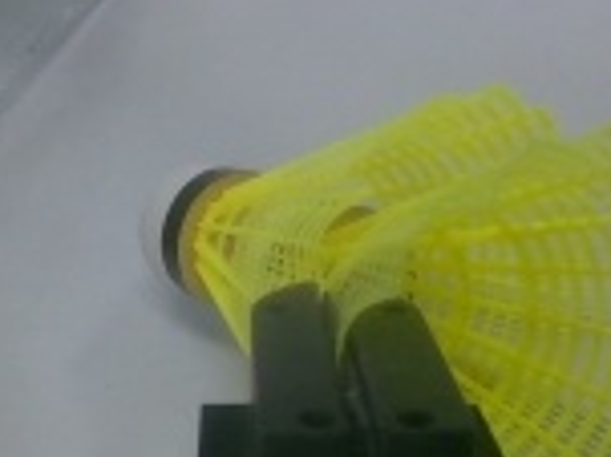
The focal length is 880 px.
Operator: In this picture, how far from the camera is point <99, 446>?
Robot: Depth: 17 centimeters.
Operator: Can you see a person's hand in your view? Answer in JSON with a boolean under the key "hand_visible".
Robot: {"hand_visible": false}
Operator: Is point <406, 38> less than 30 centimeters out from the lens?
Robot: Yes.
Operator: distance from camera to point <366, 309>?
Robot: Approximately 11 centimeters.
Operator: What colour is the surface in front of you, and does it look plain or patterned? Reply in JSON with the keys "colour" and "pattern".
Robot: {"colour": "light grey", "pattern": "plain"}
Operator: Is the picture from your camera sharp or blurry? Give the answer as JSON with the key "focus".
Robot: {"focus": "blurry"}
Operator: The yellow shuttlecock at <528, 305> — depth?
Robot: 13 centimeters from the camera.
